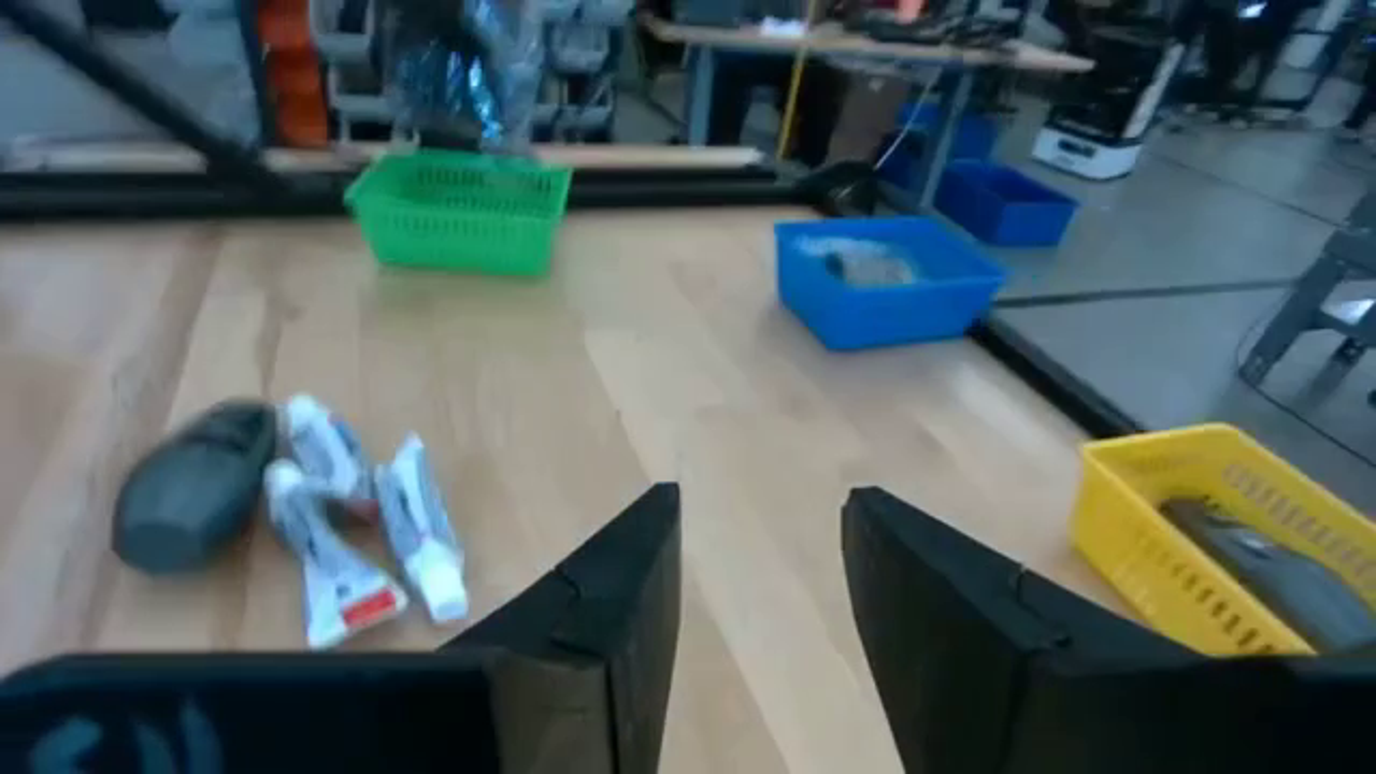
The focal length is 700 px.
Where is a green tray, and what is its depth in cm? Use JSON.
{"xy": [413, 207], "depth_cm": 48.2}
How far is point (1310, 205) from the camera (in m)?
3.783
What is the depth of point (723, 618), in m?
0.308
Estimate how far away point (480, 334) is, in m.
0.457
